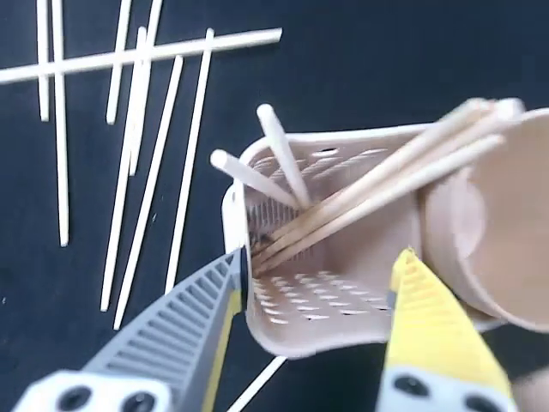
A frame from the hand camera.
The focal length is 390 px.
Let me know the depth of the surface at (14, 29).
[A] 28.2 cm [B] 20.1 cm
A
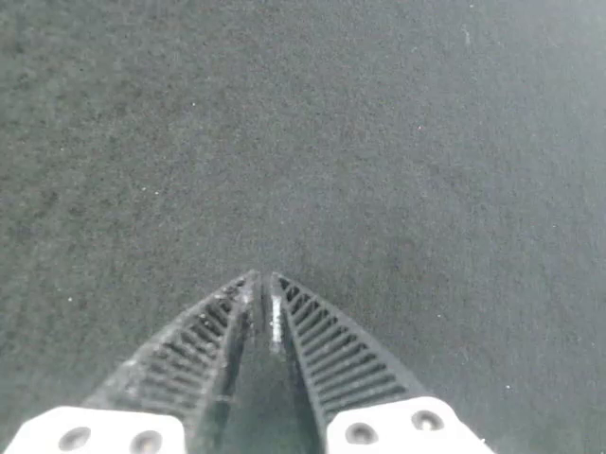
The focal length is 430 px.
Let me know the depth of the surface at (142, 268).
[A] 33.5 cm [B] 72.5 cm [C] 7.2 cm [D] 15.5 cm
D
